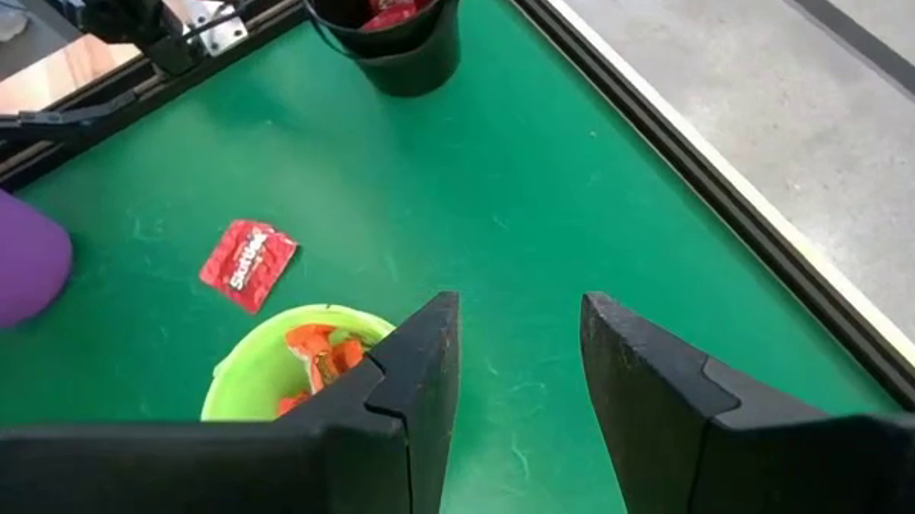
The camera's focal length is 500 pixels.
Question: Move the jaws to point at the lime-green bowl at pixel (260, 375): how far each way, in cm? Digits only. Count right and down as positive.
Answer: [-17.5, +16.6]

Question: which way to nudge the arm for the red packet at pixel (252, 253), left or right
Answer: left

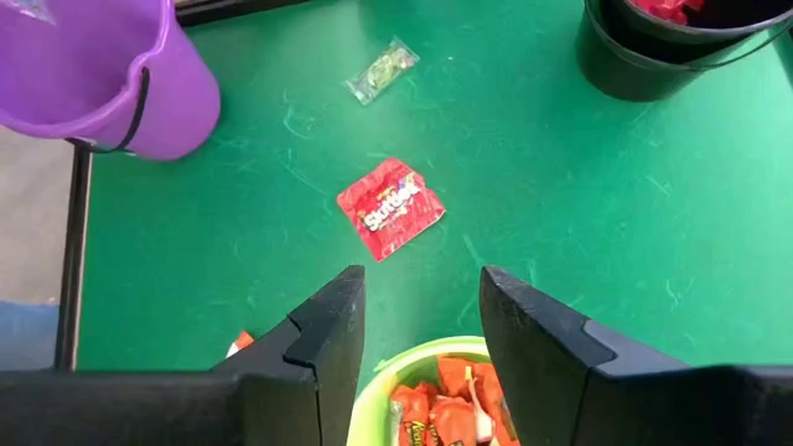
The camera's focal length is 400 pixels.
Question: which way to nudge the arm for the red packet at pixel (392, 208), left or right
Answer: left

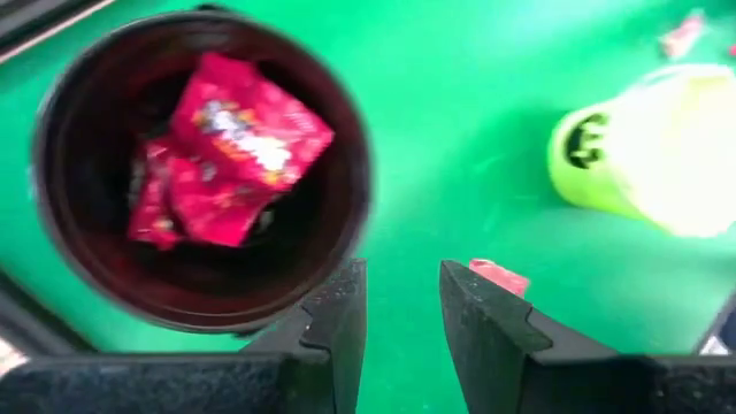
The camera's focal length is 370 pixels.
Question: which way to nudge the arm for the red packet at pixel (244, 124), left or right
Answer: left

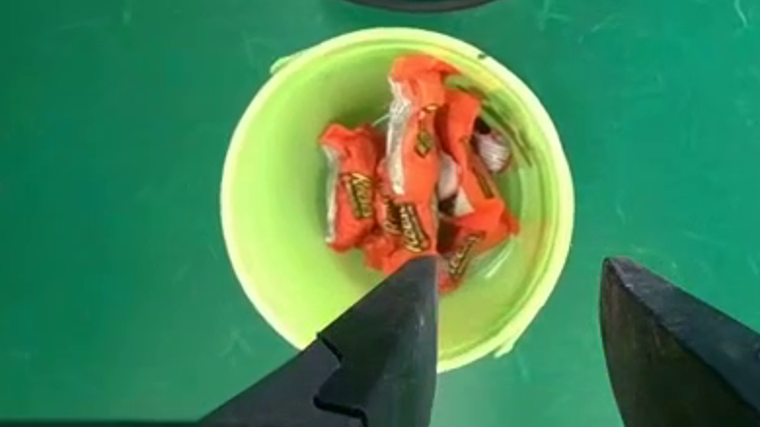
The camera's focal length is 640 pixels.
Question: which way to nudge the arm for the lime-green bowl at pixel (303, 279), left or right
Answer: left

